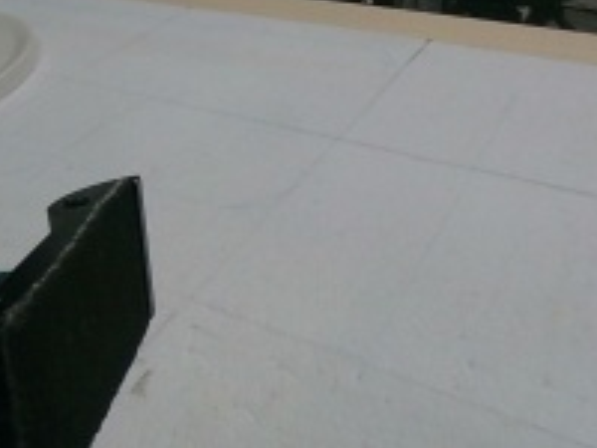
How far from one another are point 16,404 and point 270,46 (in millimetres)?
392

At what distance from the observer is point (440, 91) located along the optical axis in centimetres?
36.6

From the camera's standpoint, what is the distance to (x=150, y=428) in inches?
8.43

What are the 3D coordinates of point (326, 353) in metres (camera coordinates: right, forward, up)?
(0.010, 0.229, -0.045)

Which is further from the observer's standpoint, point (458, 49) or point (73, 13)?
point (73, 13)

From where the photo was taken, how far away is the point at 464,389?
212mm

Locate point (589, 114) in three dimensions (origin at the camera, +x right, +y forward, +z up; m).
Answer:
(0.153, 0.331, 0.057)

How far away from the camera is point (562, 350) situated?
0.720 ft

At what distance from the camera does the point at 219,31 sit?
0.464m

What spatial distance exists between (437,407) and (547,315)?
5.7 cm

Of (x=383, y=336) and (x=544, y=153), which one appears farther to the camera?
(x=544, y=153)

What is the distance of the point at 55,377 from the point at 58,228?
0.019 m

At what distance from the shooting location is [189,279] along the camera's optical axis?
0.872 feet

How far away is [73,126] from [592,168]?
0.278m

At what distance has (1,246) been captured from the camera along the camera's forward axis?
294 millimetres

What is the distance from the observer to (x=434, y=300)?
24.4cm

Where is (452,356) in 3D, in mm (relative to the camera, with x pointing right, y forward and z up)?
(53, 222, -45)

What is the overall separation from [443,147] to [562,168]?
5.8 centimetres

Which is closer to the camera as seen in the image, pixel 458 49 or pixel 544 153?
pixel 544 153

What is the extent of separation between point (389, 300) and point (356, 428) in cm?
5.6

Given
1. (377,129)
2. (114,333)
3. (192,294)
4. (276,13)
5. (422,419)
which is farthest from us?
(276,13)

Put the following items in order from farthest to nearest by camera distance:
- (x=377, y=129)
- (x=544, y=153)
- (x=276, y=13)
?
1. (x=276, y=13)
2. (x=377, y=129)
3. (x=544, y=153)

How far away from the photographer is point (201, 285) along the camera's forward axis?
262mm
